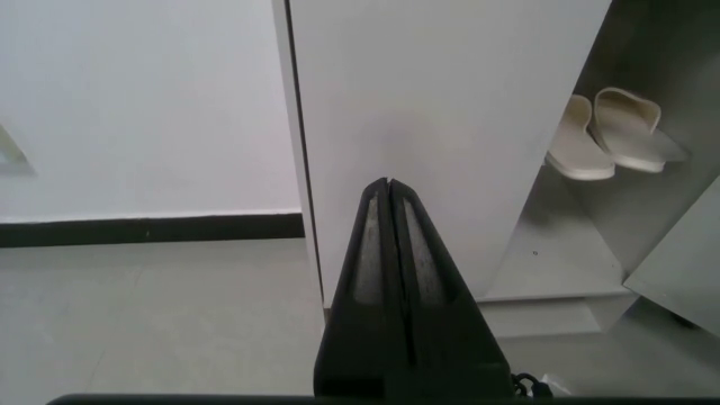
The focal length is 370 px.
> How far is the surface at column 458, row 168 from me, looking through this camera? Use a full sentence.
Relative to the camera, the surface at column 458, row 168 sits at a depth of 366 mm.
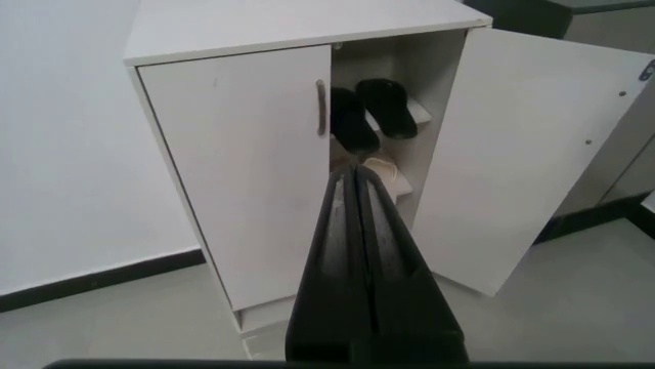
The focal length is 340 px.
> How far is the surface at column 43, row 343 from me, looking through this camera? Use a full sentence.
Relative to the camera, the surface at column 43, row 343 sits at a depth of 877 mm.
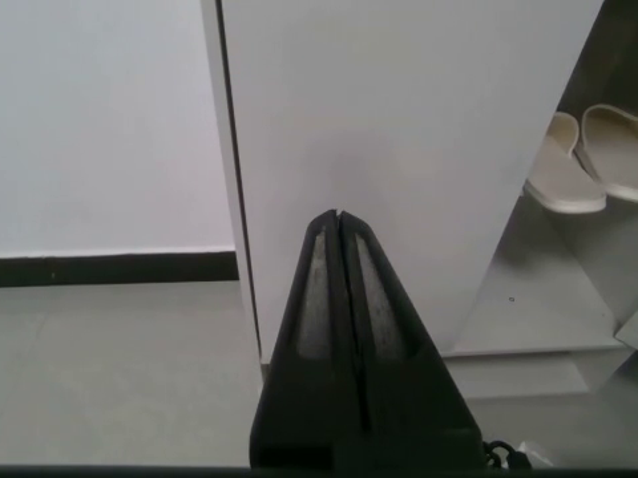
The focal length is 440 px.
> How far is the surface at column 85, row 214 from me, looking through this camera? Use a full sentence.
Relative to the camera, the surface at column 85, row 214 sits at a depth of 686 mm.
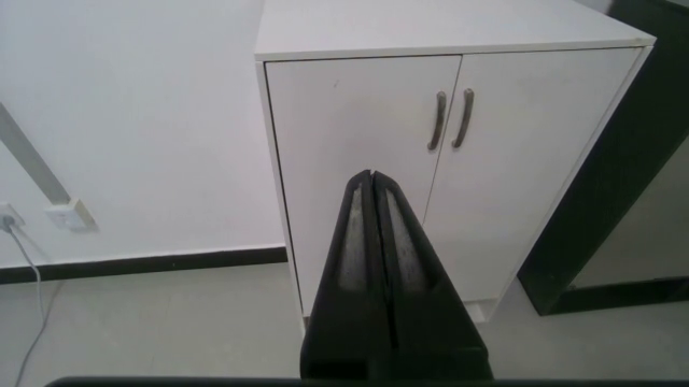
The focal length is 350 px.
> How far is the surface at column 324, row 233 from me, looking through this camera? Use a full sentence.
Relative to the camera, the surface at column 324, row 233 sits at a depth of 615 mm.
